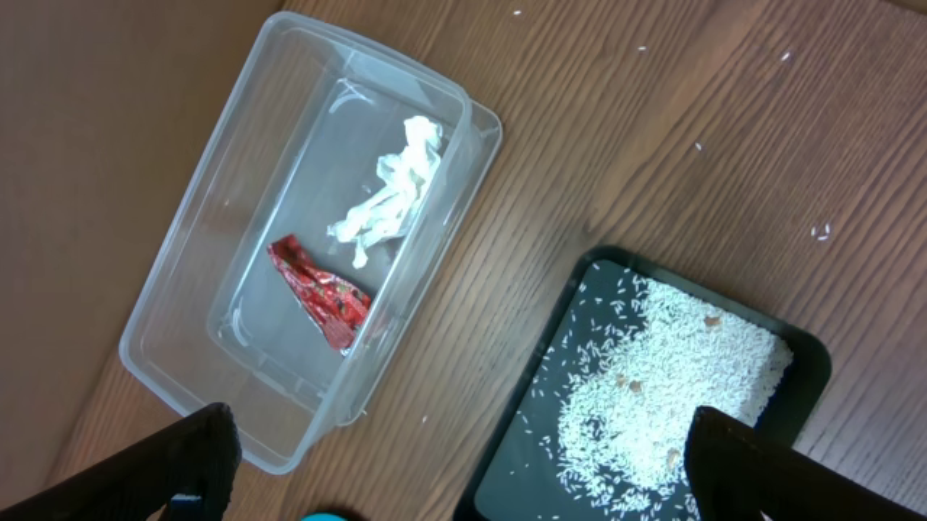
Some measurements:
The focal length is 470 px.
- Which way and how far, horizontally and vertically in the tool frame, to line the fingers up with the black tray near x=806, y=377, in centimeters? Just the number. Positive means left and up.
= -25.3, -14.9
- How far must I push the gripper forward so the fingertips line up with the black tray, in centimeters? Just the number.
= 20.4
